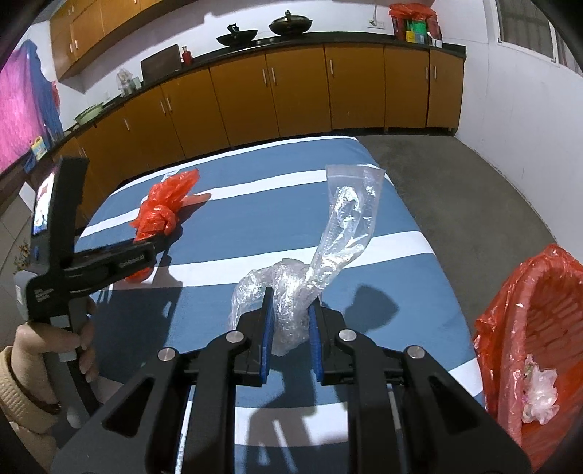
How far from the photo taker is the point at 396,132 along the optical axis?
5.011 feet

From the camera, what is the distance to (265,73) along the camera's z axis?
1.15 m

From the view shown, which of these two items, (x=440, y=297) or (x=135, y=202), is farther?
(x=135, y=202)

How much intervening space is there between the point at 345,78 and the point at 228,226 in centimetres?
147.0

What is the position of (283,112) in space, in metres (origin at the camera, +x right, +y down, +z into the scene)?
(-0.055, -0.854, 1.365)

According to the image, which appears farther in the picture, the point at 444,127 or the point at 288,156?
the point at 444,127

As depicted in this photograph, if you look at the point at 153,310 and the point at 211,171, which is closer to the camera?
the point at 153,310

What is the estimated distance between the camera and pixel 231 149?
155.6 centimetres

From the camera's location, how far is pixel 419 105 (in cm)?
128.4

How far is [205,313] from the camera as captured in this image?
0.553 feet

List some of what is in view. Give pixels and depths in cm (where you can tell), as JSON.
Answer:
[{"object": "red-lined bin", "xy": [539, 328]}, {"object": "blue striped table", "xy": [400, 226], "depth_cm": 20.1}]

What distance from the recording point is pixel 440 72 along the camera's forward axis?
1.04 m

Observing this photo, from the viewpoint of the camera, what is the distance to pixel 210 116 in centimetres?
132.9

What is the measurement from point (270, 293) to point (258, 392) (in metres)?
0.07

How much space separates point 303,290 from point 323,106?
5.106 ft

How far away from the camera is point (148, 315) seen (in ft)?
0.56

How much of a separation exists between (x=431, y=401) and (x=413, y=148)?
1.66m

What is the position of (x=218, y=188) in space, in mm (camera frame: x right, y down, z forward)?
(-104, -69, 302)
